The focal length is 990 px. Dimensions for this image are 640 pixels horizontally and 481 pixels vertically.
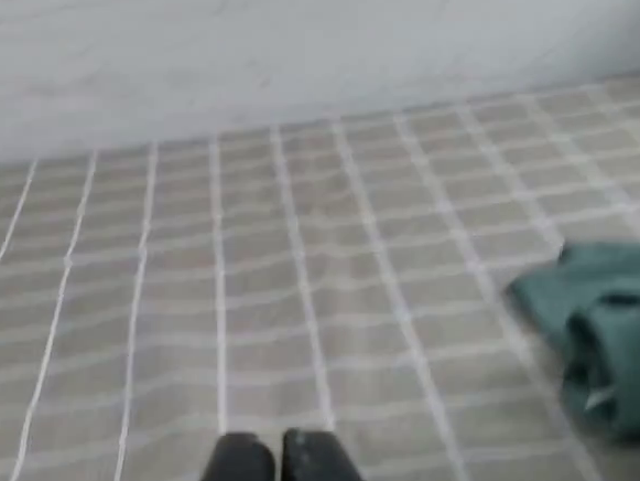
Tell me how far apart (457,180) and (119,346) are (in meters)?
0.254

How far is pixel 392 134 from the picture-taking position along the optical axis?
729 mm

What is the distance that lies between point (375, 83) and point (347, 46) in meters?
0.038

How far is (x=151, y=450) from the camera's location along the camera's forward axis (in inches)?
16.96

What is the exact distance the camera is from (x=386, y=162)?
686 millimetres

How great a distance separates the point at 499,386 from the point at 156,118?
43.7 centimetres

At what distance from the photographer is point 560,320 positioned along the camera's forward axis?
477mm

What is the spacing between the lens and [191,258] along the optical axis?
0.590m

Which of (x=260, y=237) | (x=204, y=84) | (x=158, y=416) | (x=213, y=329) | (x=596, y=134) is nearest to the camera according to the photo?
(x=158, y=416)

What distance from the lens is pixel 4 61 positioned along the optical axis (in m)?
0.757

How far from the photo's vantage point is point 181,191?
67.8 cm

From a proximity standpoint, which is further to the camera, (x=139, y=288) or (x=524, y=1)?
(x=524, y=1)

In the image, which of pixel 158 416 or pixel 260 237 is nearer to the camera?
pixel 158 416

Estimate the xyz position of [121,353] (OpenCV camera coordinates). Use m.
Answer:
(-0.102, 0.058, 0.504)

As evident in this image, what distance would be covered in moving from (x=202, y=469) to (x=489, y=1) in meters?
0.492

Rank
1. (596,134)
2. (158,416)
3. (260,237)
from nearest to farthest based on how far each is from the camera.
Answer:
(158,416) → (260,237) → (596,134)

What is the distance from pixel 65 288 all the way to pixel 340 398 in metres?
0.205

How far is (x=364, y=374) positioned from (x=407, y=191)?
0.200 metres

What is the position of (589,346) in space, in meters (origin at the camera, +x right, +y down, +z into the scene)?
(0.102, 0.040, 0.385)

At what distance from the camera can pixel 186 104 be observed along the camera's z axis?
0.791 m

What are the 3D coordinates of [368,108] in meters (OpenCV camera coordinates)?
(0.038, -0.104, 0.788)

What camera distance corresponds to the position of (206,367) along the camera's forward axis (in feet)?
1.584

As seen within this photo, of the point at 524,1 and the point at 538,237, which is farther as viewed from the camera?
the point at 524,1
